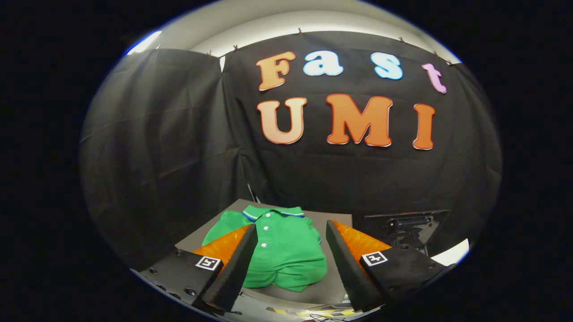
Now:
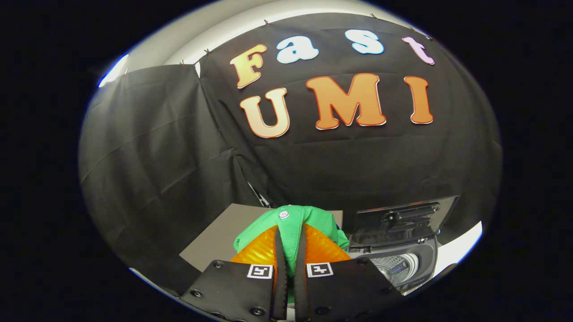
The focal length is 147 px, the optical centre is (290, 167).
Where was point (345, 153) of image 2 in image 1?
[349, 168]
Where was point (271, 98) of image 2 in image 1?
[290, 105]
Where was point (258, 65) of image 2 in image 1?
[284, 72]
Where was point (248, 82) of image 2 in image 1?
[271, 86]
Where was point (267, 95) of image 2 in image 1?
[287, 102]
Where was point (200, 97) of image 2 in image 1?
[219, 91]
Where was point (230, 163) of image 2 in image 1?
[234, 162]
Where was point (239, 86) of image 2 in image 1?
[261, 88]
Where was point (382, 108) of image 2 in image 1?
[390, 131]
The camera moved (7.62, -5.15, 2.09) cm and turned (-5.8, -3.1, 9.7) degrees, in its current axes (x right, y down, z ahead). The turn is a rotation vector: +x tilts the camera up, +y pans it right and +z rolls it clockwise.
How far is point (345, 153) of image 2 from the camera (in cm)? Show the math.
Same point in image 1: (349, 168)
Lens distortion: small
Without the rotation = (349, 168) rotated by (5.8, 3.1, -9.7) degrees = (357, 142)
Shift in x = 357 - 345 = 12 px
Pixels from centre = 357 - 290 = 67 px
Depth = (focal length * move right - pixels from centre * move ahead) / shift = (147 * 7.62 - 67 * 2.09) / 12 = (1120.14 - 140.03) / 12 = 980.11 / 12 = 81.7 cm
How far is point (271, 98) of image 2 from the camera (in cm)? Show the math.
Same point in image 1: (290, 105)
Lens distortion: too large to triangulate
Estimated depth: about 79.9 cm
